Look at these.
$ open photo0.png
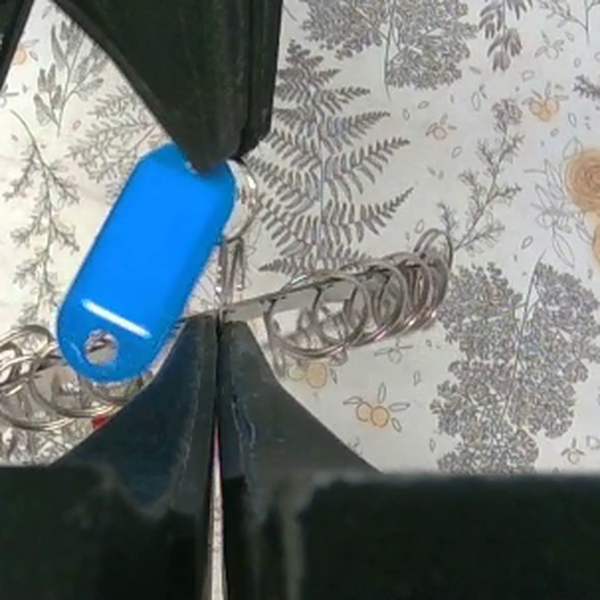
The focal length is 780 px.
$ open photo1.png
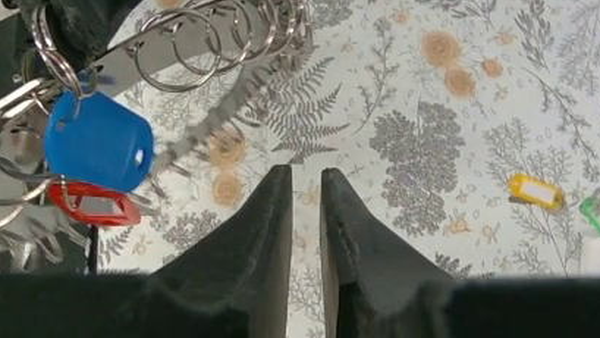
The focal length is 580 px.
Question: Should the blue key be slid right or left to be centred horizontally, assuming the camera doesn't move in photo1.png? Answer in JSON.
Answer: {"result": "right"}

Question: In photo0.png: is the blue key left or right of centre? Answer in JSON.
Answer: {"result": "left"}

